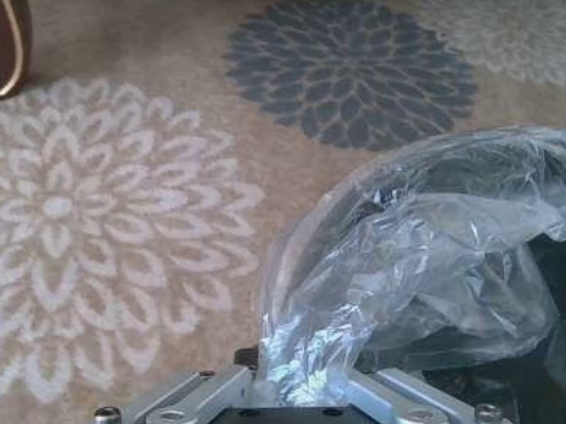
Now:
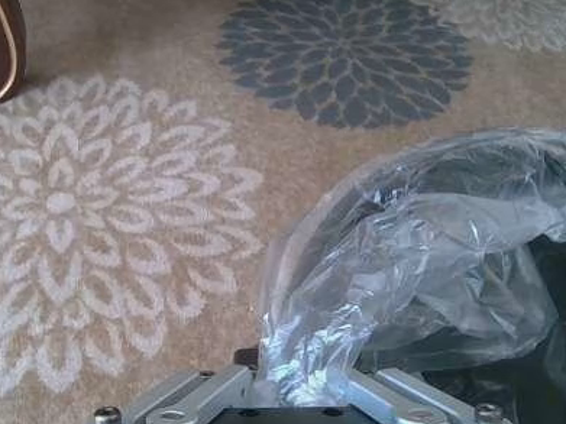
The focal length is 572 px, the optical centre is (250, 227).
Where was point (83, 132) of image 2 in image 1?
[84, 136]
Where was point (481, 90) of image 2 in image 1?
[484, 119]
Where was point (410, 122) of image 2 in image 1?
[412, 142]
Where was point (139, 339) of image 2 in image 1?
[131, 353]
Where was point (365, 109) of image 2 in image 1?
[369, 130]
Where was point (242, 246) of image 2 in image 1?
[240, 263]
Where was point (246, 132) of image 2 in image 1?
[249, 147]
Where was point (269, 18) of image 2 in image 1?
[278, 31]
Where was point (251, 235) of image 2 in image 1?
[249, 252]
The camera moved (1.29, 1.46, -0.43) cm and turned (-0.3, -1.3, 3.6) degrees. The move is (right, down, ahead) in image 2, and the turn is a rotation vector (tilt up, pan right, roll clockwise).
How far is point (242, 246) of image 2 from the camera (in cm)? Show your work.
Match in image 1: (240, 263)
Lens distortion: small
Without the rotation = (240, 263) rotated by (0.3, 1.3, -3.6) degrees = (255, 260)
Shift in y = 260 - 246 = 14 px
Pixels from centre = 260 - 227 = 33 px
Depth = (focal length * move down - pixels from centre * move ahead) / shift = (572 * 1.46 - 33 * (-0.43)) / 14 = (835.12 - (-14.19)) / 14 = 849.31 / 14 = 60.7 cm
